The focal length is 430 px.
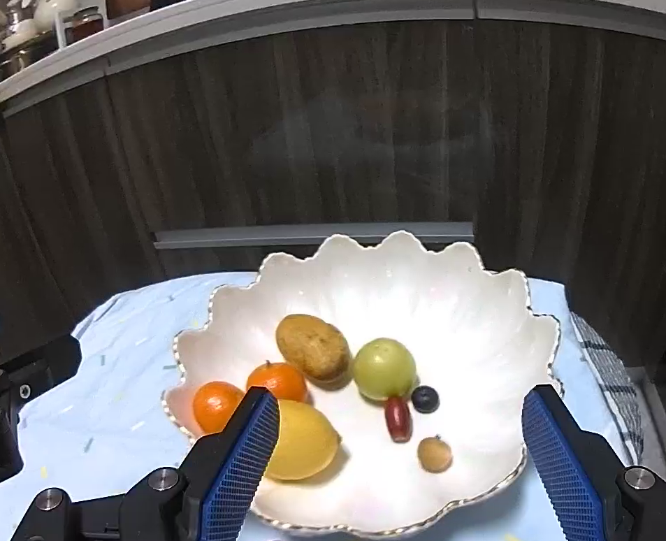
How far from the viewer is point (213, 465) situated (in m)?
0.082

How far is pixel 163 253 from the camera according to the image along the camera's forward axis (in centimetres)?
79.3

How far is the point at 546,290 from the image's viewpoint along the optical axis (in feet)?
1.247

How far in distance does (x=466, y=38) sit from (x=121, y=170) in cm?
60.6

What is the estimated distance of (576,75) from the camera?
0.466 metres

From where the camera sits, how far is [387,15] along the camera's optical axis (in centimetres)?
48.5

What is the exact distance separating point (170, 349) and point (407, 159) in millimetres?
404

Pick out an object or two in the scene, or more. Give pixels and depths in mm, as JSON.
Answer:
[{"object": "white scalloped bowl", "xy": [464, 300], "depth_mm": 356}, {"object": "small brown fruit", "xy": [434, 453], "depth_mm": 255}, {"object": "lemon", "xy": [305, 439], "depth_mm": 254}, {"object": "red grape tomato", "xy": [397, 419], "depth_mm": 285}, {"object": "blueberry", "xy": [425, 398], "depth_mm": 301}]

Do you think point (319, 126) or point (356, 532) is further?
point (319, 126)

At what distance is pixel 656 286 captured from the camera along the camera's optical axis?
0.610m

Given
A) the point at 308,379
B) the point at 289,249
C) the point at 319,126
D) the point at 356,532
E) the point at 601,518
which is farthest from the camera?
the point at 289,249

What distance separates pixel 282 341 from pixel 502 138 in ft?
1.359

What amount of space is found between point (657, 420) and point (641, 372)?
11.5 cm

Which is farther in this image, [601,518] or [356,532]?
[356,532]

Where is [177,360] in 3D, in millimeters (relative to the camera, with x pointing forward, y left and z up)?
(309, 119, -67)

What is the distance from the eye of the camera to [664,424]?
614 millimetres

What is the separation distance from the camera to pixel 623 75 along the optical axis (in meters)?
0.444

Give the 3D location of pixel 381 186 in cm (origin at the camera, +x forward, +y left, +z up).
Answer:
(62.9, -7.1, 12.4)
